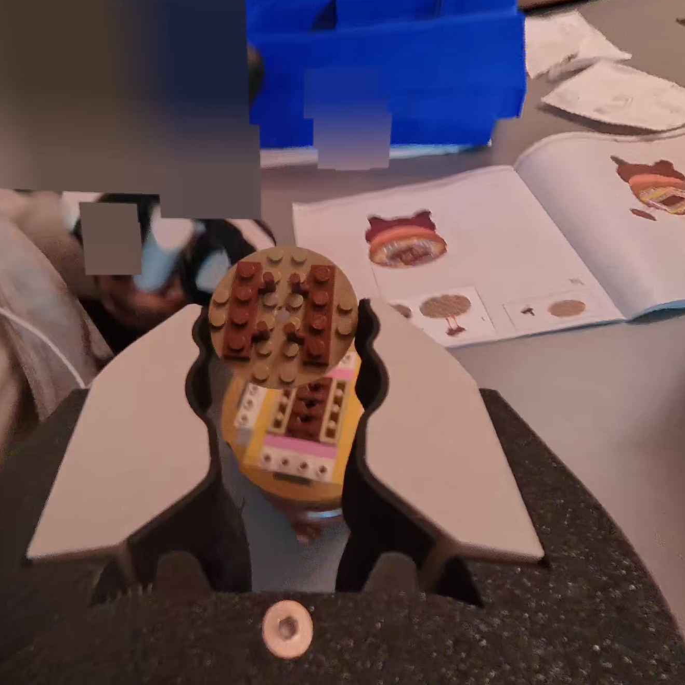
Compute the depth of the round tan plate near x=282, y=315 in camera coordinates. 13.2 cm
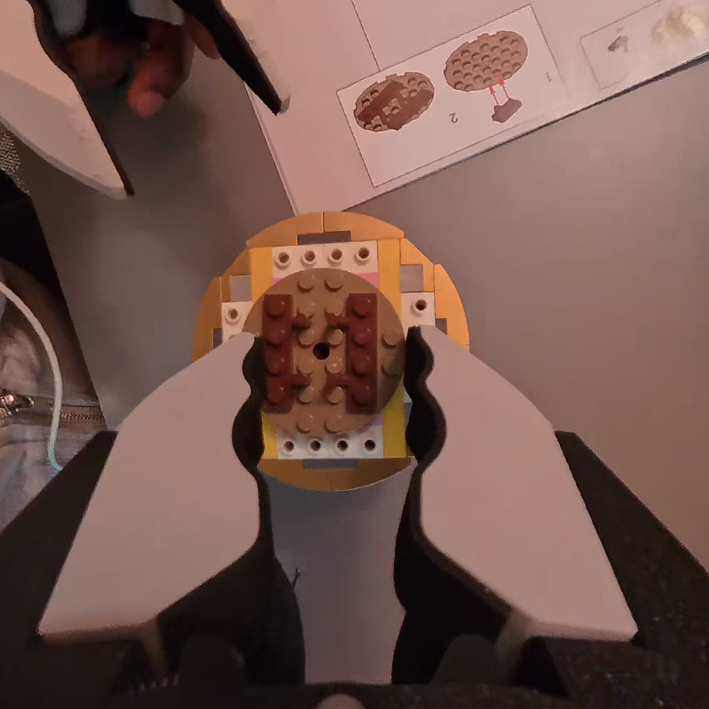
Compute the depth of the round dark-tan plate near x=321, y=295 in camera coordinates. 14.4 cm
